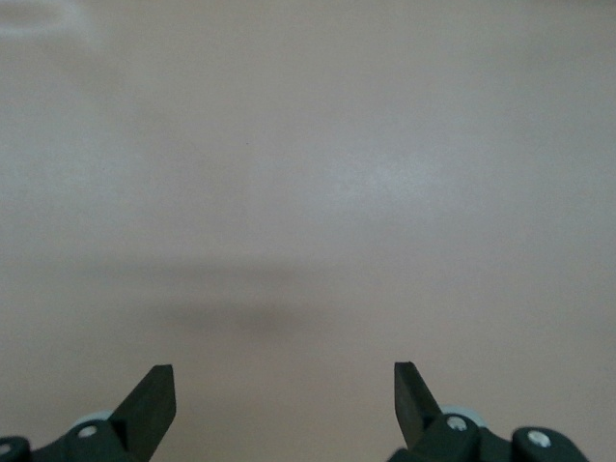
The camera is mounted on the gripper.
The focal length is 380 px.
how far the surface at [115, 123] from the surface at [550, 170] 0.717 meters
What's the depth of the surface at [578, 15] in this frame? 0.582 meters
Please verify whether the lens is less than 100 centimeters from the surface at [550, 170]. yes
